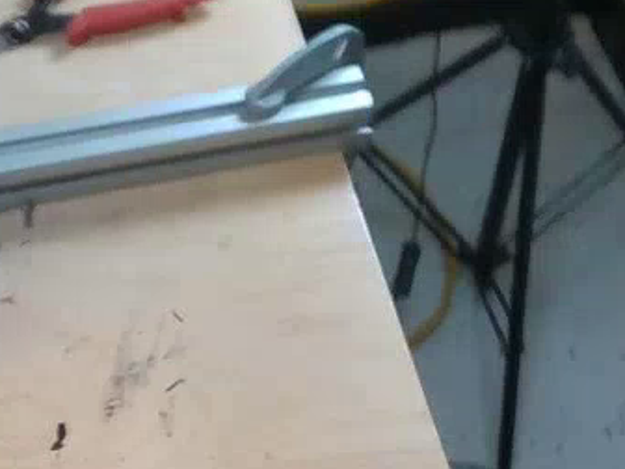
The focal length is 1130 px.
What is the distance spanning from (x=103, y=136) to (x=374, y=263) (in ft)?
0.501

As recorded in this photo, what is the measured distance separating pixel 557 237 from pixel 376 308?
106.4cm

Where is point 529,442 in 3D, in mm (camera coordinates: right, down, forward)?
(256, 247, 1387)

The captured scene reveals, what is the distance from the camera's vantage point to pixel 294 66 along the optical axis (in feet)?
1.921

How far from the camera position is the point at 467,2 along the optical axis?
1.731 m

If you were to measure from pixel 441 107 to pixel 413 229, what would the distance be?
24.5 centimetres

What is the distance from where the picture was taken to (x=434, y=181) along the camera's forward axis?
161.4 centimetres

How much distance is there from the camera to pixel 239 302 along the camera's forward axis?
55.3 cm

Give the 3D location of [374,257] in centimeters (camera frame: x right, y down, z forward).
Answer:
(3.1, 1.2, 57.1)

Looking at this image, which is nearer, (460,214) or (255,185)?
(255,185)

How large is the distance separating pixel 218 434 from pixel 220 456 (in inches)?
0.43

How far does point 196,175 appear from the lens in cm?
59.9

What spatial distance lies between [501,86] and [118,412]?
1300mm

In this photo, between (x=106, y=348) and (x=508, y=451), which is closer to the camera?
(x=106, y=348)

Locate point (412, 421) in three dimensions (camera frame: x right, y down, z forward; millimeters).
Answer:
(44, 84, 516)

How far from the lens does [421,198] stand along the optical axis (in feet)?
5.079

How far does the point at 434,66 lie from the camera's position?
1743 millimetres

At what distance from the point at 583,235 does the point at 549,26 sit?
0.559 meters

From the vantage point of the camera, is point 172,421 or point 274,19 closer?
point 172,421

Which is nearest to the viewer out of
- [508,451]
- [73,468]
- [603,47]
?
[73,468]

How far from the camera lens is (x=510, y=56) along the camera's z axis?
69.38 inches

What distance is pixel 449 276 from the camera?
4.929 ft

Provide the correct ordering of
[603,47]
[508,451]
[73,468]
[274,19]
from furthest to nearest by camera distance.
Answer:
[603,47], [508,451], [274,19], [73,468]
